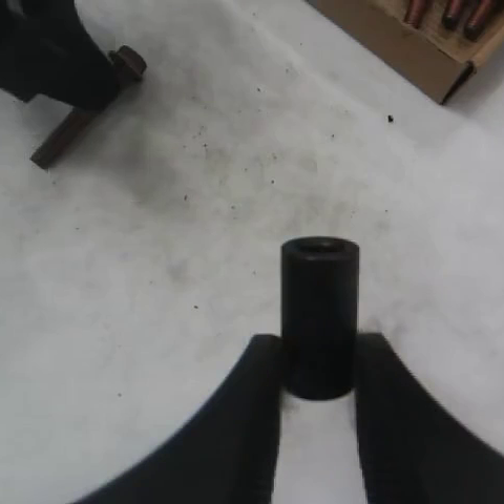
### the short black cylinder at (320, 267) broader than 3 cm
No.

### What does the short black cylinder at (320, 267) measure lengthwise (centimeters)? Number only.
3.6

